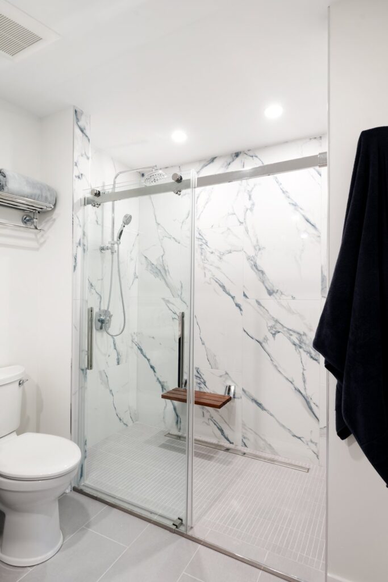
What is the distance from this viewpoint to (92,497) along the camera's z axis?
2.13m

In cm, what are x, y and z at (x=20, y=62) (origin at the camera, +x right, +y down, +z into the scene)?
(-92, -121, 181)

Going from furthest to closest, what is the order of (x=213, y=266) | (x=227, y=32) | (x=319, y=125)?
(x=213, y=266)
(x=319, y=125)
(x=227, y=32)

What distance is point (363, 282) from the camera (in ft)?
4.08

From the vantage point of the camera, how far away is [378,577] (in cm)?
130

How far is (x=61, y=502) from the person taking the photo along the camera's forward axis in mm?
2086

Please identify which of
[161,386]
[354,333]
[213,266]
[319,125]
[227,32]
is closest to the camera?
[354,333]

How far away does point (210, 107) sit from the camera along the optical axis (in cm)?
219

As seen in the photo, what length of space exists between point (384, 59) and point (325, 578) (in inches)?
83.3

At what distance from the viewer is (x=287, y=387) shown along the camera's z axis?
2633 millimetres

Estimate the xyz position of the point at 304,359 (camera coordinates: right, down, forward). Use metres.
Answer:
(0.84, 0.52, 2.58)

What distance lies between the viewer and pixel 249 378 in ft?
9.16

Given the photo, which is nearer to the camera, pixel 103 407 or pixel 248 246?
pixel 103 407

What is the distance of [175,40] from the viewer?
5.38ft

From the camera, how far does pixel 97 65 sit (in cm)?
184

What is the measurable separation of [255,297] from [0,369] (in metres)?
1.86

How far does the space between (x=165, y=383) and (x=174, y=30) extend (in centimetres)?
177

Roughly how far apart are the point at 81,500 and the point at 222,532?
89 cm

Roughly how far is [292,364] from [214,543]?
1.31 m

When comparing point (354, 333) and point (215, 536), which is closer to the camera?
point (354, 333)

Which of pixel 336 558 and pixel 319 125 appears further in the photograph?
pixel 319 125

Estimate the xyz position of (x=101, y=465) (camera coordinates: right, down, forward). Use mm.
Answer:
(-592, 1121, 2191)

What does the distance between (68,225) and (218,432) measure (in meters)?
2.06
